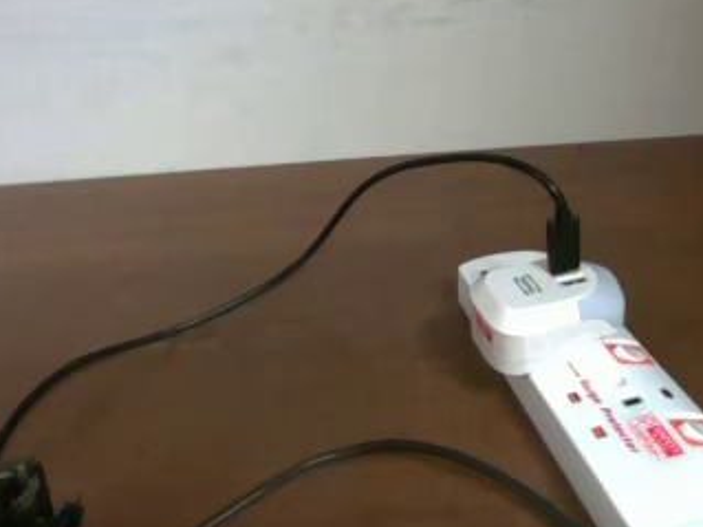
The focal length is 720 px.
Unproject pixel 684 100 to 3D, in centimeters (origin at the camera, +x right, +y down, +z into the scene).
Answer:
(28.9, -14.1, 59.7)

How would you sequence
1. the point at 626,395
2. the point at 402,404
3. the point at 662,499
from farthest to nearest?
the point at 402,404 → the point at 626,395 → the point at 662,499

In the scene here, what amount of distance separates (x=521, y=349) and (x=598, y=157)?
0.322 meters

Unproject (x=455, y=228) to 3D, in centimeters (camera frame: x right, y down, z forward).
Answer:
(7.5, -2.5, 51.0)

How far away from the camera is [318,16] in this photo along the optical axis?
56.3 centimetres

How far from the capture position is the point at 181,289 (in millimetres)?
472

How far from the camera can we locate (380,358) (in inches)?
15.48

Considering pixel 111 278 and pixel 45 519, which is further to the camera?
pixel 111 278

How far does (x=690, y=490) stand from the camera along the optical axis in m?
0.267

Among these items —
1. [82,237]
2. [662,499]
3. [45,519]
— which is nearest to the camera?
[45,519]

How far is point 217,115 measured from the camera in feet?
1.984

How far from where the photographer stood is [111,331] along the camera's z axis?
1.434ft

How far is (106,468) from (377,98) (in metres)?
0.373

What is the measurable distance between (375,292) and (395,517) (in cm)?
17.1

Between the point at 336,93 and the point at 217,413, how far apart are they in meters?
0.320

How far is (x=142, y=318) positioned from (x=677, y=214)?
1.218 feet

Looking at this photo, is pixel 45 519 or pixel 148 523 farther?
pixel 148 523

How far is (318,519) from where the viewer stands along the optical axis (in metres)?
0.306

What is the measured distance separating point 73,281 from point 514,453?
31.7 cm

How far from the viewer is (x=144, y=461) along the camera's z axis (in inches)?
13.56

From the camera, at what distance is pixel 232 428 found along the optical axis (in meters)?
0.357

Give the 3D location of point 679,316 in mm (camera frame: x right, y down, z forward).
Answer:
(189, 30, 399)
